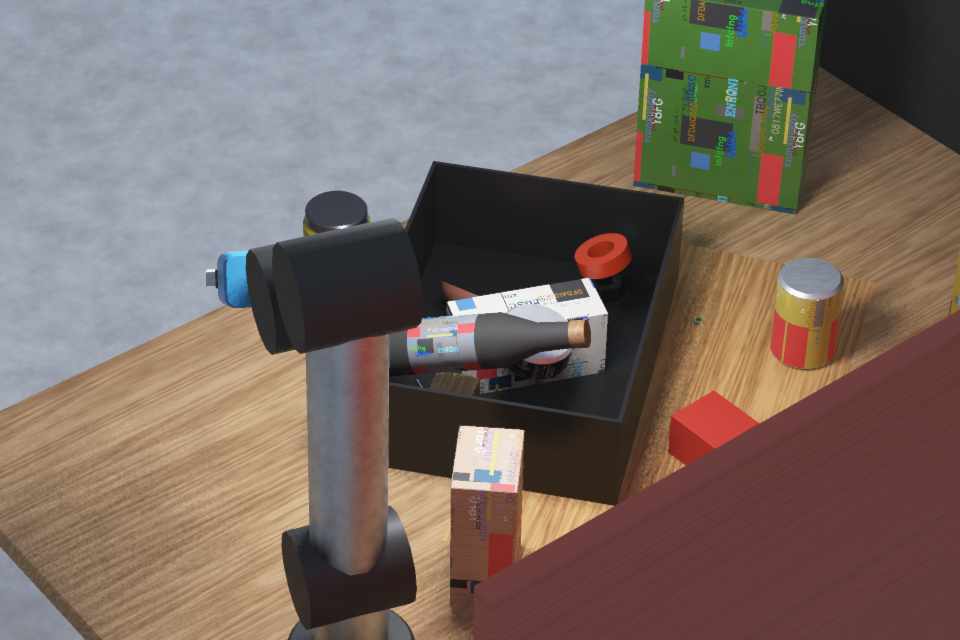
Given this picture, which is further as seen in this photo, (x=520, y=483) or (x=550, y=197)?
(x=550, y=197)

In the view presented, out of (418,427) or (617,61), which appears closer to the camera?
(418,427)

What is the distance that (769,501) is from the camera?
1966 millimetres

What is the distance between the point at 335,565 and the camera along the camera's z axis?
2.36m

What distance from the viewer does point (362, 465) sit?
2271 mm

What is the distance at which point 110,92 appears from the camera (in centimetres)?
462.6

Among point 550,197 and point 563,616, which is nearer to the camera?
point 563,616

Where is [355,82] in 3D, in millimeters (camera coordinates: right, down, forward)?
(-231, -440, 4660)

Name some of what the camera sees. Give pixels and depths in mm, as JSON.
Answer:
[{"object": "can", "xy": [806, 313], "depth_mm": 2808}]

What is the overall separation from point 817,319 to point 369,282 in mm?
836

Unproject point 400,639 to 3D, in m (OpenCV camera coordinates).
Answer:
(-0.079, 0.316, 2.491)

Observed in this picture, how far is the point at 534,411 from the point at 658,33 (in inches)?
22.77

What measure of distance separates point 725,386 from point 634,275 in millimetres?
216

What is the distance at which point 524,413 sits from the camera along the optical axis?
8.648ft

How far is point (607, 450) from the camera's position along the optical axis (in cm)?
264.2

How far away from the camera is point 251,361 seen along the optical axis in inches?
112.79

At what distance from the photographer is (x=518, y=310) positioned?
107.93 inches

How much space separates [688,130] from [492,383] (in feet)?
1.49
